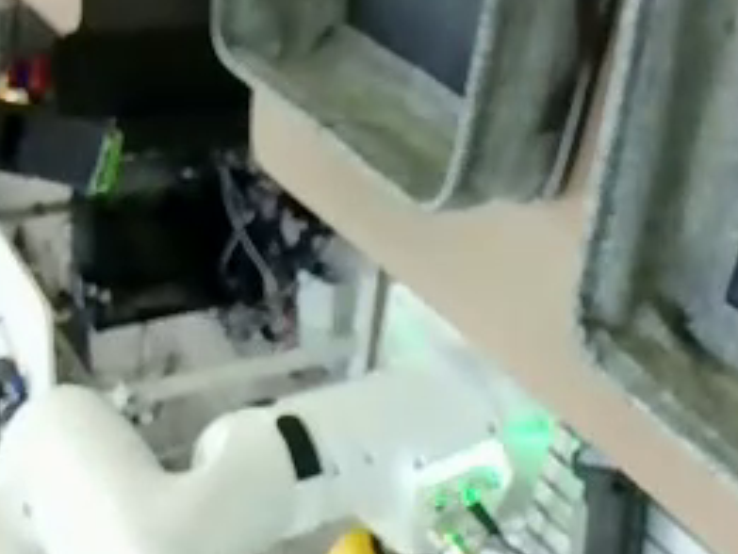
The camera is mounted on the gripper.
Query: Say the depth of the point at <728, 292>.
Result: 0.481 m from the camera.
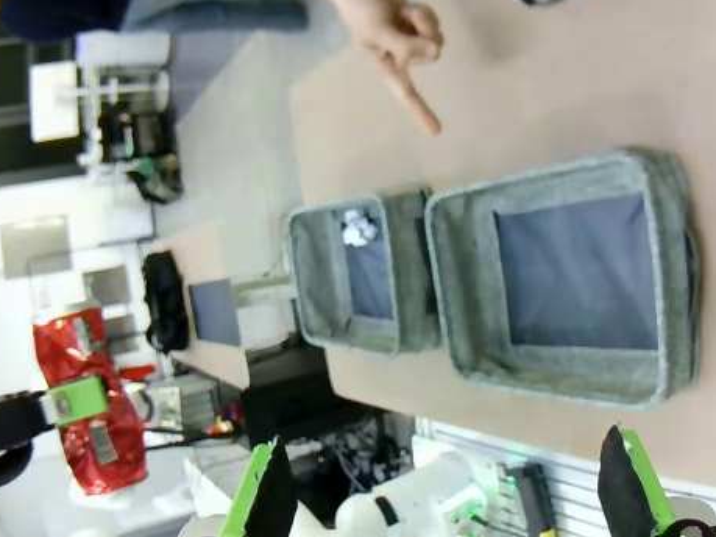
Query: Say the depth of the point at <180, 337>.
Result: 2.436 m from the camera.
